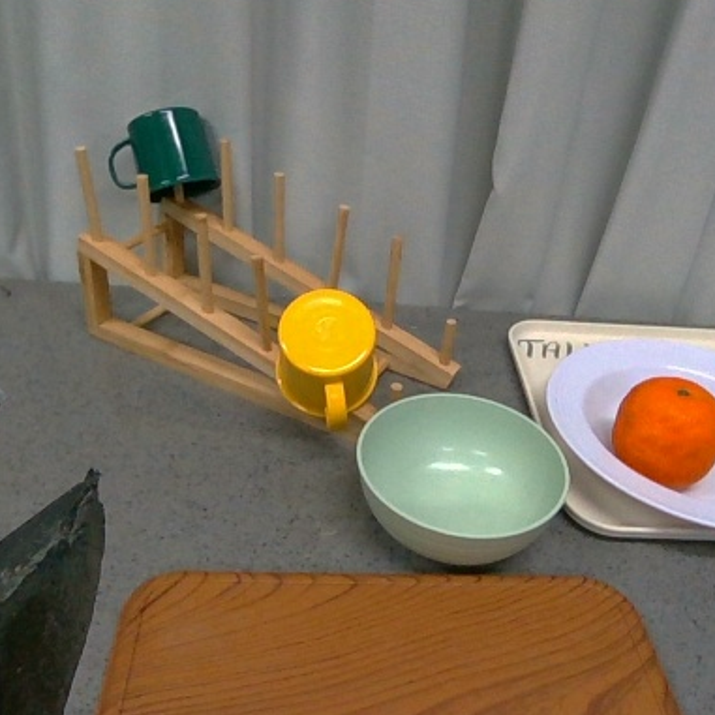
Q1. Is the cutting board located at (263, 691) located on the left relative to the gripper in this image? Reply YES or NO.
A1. YES

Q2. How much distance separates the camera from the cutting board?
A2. 38.9 cm

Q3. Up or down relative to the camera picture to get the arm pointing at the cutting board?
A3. down

